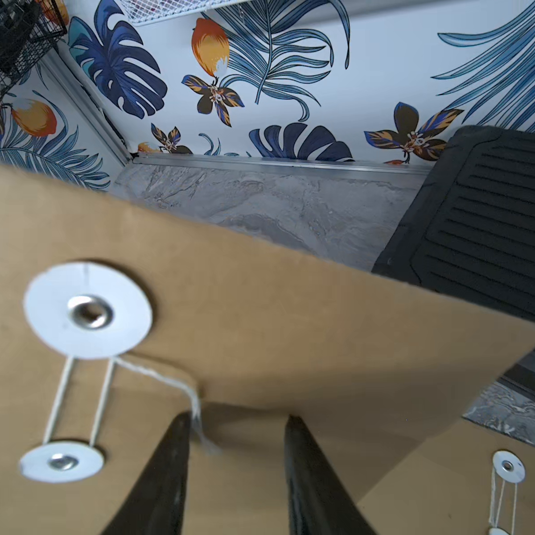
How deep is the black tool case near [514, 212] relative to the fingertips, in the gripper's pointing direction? 263 mm
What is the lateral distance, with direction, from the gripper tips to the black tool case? right: 308 mm
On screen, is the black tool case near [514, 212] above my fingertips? yes
